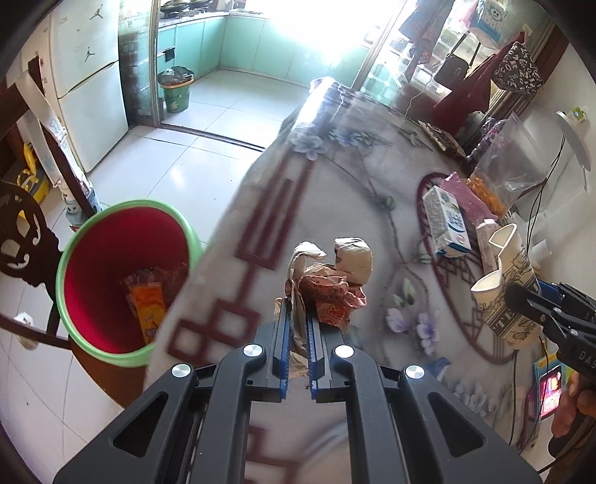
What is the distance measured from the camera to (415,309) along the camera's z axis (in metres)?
0.243

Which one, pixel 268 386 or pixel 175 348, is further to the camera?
pixel 175 348

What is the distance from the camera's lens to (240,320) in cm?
18.8

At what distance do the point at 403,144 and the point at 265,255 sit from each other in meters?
0.423

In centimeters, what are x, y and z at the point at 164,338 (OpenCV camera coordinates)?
(-12.2, 8.0, 17.2)

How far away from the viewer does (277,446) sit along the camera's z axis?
0.464 ft

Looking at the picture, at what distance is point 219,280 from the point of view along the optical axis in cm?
19.9

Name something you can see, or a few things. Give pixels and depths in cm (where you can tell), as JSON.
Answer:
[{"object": "dark wooden chair", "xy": [21, 231]}, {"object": "cup", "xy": [506, 282]}, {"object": "crumpled red-and-brown paper wrapper", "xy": [327, 282], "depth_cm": 10.8}]

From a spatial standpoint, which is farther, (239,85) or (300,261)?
(239,85)

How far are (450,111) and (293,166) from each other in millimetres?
1006

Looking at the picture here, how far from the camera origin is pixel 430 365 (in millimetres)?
213

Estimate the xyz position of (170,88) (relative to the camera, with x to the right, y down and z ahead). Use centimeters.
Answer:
(-94.8, -119.9, 117.0)

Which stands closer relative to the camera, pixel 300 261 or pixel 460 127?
pixel 300 261

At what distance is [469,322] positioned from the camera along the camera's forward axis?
0.853 ft

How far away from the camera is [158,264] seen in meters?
0.394

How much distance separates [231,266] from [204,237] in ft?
2.921

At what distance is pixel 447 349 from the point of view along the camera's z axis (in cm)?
23.0

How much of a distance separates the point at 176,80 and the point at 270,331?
189.7 cm
